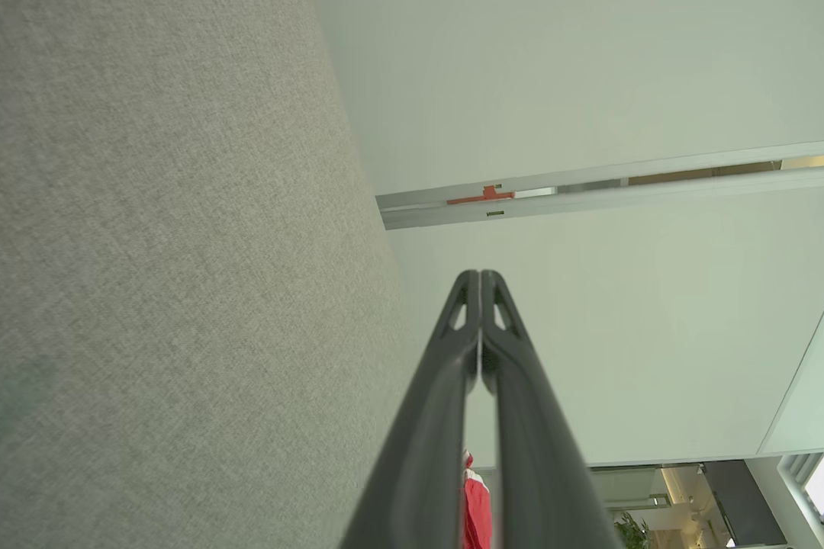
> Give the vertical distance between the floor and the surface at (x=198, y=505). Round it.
0 inches
